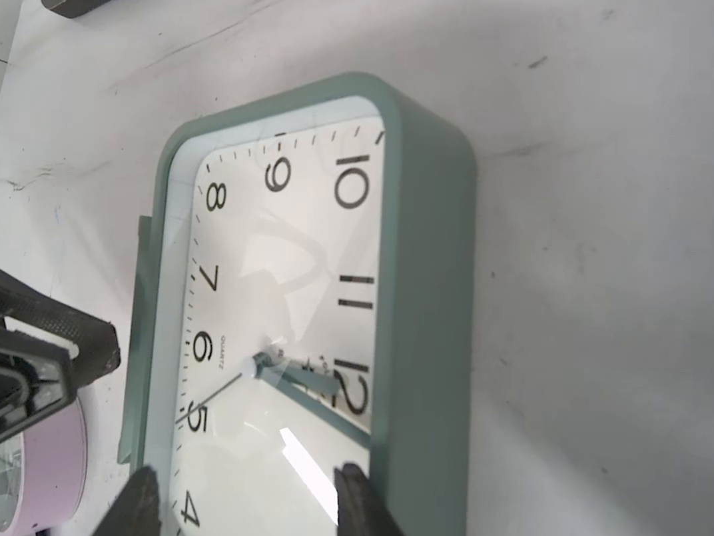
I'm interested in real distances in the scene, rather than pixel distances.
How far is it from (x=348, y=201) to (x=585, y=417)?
0.071 meters

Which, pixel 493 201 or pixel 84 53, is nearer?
pixel 493 201

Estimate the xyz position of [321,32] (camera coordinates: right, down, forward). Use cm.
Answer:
(-1.4, -8.4, 16.8)

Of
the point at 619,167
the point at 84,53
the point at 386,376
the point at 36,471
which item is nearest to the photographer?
the point at 386,376

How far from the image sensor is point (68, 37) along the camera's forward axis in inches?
11.83

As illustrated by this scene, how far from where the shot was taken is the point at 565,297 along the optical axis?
123 mm

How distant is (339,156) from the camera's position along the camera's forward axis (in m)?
0.122

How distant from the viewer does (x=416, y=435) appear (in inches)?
4.14

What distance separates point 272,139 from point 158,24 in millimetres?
158

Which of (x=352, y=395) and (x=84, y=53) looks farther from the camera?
(x=84, y=53)

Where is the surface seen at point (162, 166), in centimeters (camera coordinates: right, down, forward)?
(-7.1, -3.5, 15.1)

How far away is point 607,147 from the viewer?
121 millimetres

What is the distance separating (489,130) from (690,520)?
9.0 centimetres

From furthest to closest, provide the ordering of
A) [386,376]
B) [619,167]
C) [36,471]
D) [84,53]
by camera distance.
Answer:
[84,53] → [36,471] → [619,167] → [386,376]

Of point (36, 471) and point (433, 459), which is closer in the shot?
point (433, 459)

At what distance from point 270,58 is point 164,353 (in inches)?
4.71

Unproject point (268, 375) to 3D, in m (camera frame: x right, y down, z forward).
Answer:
(-0.026, 0.029, 0.129)

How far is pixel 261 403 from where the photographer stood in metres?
0.130

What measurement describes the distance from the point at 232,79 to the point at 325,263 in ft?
0.382

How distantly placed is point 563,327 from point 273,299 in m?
0.073

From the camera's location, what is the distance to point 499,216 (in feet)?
0.431

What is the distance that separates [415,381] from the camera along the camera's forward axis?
10.5 centimetres

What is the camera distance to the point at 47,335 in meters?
0.143
